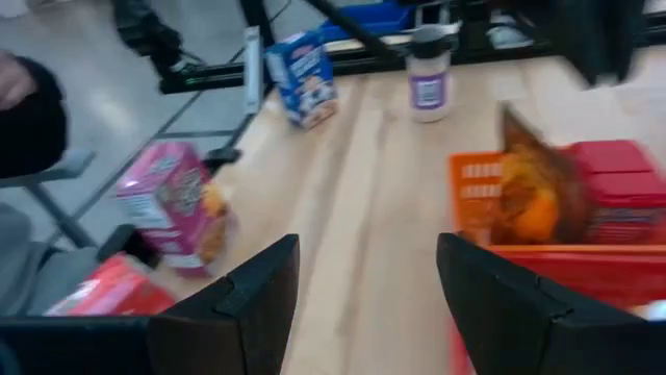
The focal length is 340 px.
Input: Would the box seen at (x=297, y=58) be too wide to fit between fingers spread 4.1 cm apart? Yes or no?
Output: Yes
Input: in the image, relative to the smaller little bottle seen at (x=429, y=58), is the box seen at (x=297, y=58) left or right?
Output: left
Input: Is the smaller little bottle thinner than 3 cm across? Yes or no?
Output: No
